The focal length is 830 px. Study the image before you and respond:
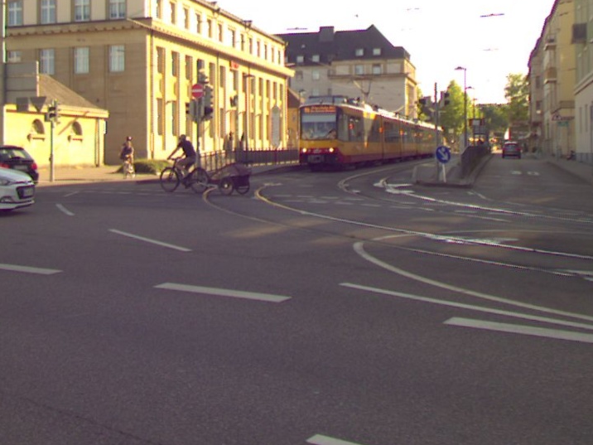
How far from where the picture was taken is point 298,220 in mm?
15105

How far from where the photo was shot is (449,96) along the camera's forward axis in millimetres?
30251

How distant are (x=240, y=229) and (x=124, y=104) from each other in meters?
46.4

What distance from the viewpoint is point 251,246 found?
1116cm

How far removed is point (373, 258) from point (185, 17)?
58.5 meters

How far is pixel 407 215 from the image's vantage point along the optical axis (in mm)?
16327

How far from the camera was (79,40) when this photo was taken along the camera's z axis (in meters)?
58.0

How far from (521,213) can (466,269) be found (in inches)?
364

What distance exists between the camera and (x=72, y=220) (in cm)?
1531

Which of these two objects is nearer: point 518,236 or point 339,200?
point 518,236

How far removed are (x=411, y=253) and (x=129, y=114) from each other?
49477 mm

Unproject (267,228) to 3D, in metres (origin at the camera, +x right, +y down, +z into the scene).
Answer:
(-0.51, 0.08, 13.90)

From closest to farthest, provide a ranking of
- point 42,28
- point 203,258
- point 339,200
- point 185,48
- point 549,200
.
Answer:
point 203,258
point 339,200
point 549,200
point 42,28
point 185,48

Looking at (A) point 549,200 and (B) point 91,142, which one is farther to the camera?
(B) point 91,142

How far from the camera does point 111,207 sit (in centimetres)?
1818

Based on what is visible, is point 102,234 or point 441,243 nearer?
point 441,243

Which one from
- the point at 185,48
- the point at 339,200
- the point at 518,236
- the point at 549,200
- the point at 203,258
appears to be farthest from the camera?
the point at 185,48

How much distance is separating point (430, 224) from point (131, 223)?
521cm

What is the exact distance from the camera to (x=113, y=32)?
2248 inches

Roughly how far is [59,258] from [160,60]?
5185 centimetres

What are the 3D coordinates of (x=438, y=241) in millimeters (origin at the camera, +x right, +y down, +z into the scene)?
(1960, 236, 11991)

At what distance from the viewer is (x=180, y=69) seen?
2493 inches

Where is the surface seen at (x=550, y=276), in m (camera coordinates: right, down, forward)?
(2.55, 0.51, 8.86)
